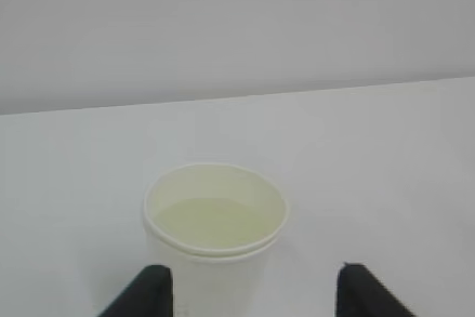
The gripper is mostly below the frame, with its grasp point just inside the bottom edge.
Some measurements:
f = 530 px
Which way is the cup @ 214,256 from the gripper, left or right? left
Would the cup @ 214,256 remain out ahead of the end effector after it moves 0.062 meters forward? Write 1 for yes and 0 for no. 1
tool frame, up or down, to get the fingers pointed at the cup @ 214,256 down
